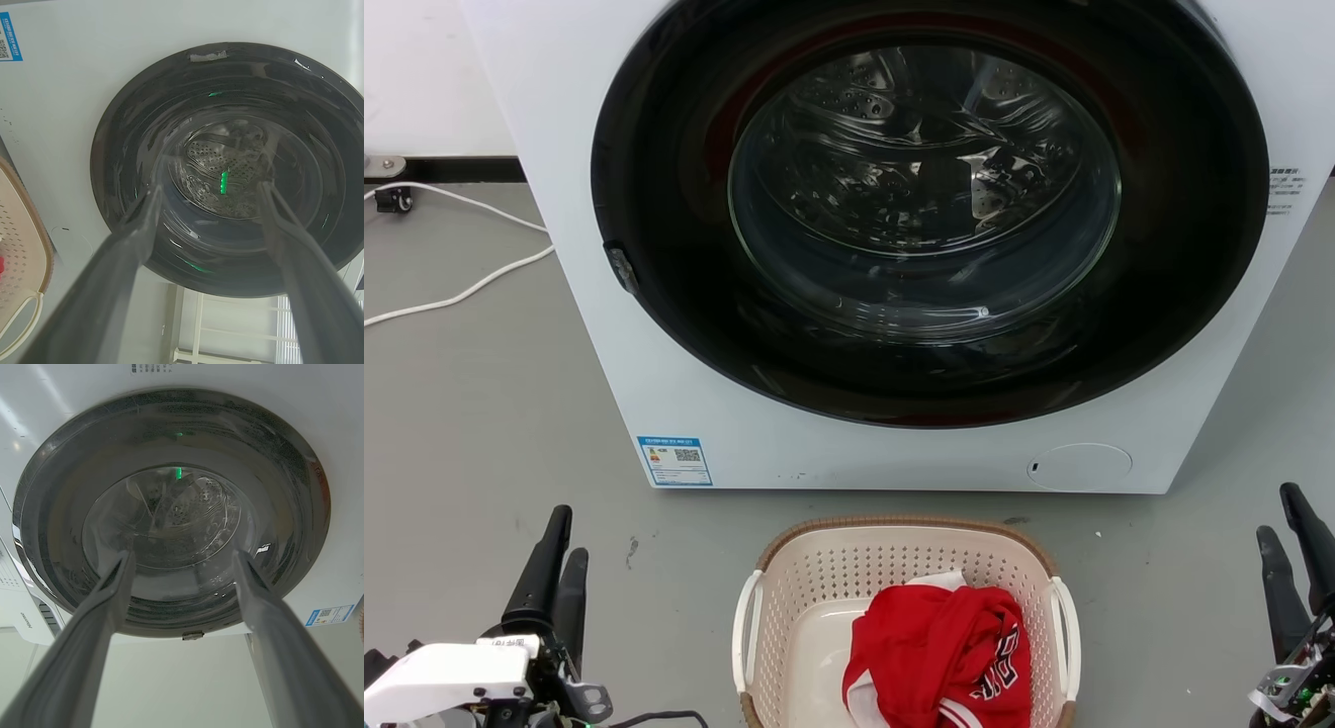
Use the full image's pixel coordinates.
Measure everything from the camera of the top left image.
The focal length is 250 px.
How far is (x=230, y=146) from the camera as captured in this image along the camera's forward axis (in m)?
0.451

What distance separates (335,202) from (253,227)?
18.4cm

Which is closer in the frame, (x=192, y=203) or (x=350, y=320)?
(x=350, y=320)

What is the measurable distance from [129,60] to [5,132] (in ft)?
1.051

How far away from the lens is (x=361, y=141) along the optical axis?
1.018ft

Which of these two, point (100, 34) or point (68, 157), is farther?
point (68, 157)

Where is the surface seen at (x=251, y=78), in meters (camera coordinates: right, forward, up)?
(0.088, 0.305, 0.133)

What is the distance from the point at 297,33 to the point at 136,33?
0.694 ft

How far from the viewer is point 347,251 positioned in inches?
16.31

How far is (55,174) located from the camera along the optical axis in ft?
1.773

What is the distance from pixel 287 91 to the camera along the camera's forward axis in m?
0.301

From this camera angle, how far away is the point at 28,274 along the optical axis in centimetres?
49.8

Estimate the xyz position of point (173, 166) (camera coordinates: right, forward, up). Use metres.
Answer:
(-0.015, 0.497, 0.031)

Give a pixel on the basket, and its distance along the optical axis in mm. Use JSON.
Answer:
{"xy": [18, 223], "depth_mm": 463}

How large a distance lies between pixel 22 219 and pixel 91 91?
24.8cm

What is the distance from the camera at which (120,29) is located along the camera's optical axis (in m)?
0.341

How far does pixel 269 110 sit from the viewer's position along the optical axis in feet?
1.102

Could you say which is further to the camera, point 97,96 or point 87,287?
point 97,96
